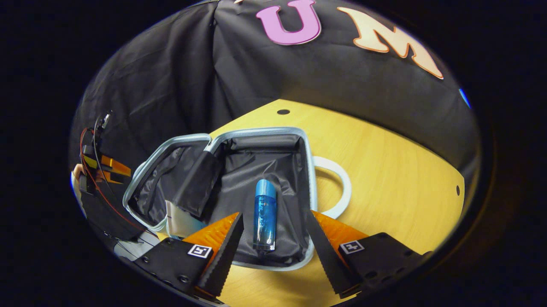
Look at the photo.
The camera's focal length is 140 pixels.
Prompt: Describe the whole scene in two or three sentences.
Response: Through a round wide-angle view, an open case with a dark lining sits on a light yellow-brown table, holding a small blue bottle. Orange and black gripper fingers come in from the bottom, and a white ring-shaped object lies beside the case. Behind the table hangs dark fabric with large colorful letters on it.

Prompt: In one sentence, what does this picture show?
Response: A robot gripper's two fingers reach toward an open case on a table, with a small blue bottle lying inside the case.

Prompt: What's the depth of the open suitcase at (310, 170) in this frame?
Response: 218 mm

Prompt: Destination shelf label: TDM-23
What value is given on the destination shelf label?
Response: The destination shelf label is TDM-23.

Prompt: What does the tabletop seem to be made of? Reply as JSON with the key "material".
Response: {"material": "wood"}

